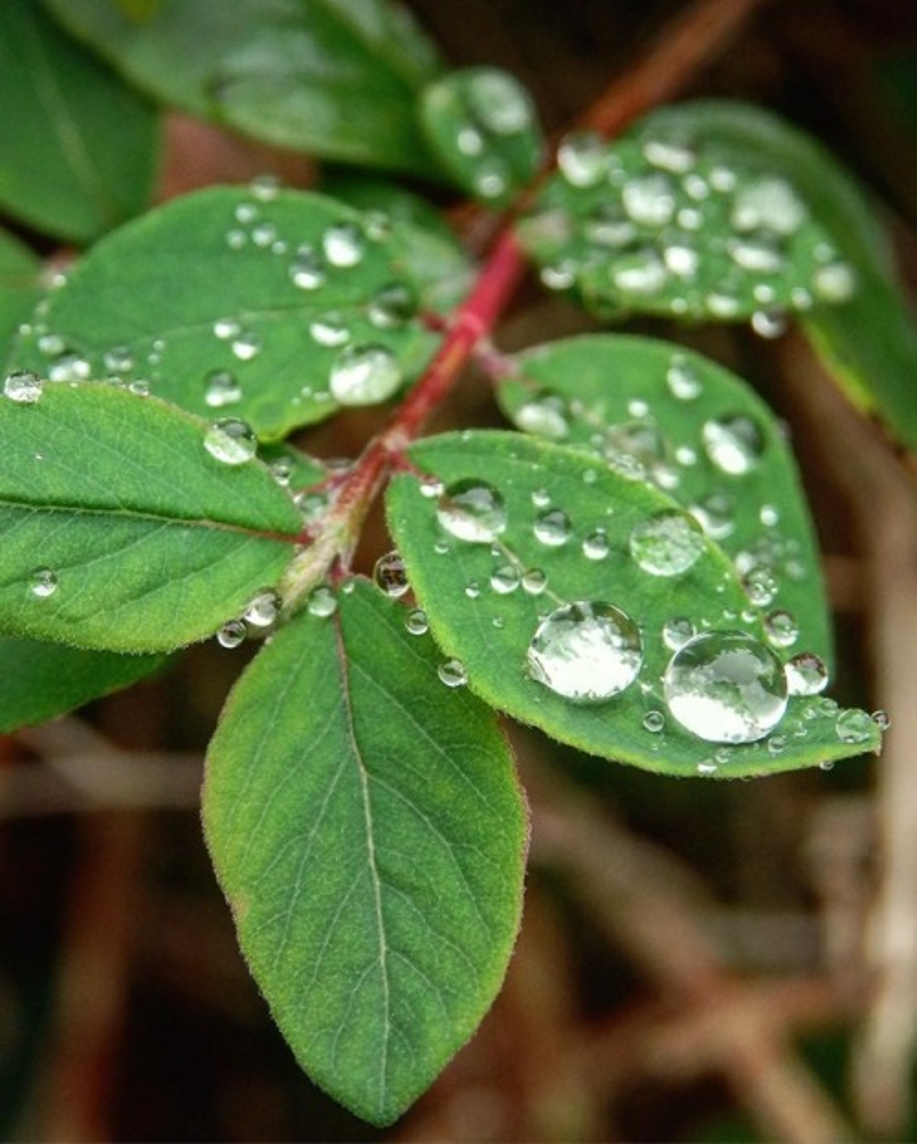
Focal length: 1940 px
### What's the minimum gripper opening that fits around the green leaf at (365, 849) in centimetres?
roughly 1.5 centimeters

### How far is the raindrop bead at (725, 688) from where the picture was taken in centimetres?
I'd say 9.3 centimeters.

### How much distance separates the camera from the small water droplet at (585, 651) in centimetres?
9.4 centimeters from the camera.

